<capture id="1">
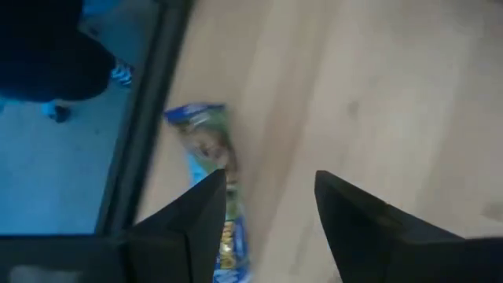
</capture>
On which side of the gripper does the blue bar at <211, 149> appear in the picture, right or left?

Left

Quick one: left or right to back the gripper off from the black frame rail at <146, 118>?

Right

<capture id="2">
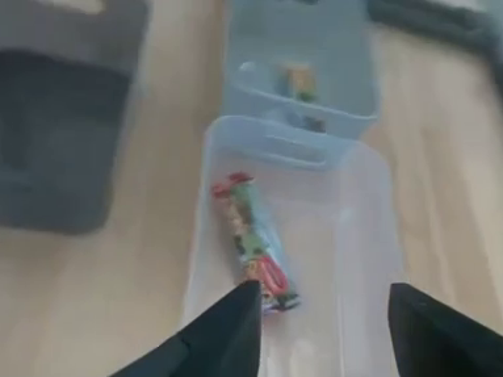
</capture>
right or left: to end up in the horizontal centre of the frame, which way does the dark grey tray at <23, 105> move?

Right

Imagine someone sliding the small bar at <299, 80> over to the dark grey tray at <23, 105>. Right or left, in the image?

Left

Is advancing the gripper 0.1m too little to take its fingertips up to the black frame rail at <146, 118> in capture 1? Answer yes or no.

No

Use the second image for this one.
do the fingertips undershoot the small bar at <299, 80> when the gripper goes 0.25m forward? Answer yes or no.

Yes

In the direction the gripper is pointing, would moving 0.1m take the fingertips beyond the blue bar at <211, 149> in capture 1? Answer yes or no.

Yes

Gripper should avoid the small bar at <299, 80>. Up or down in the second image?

Down

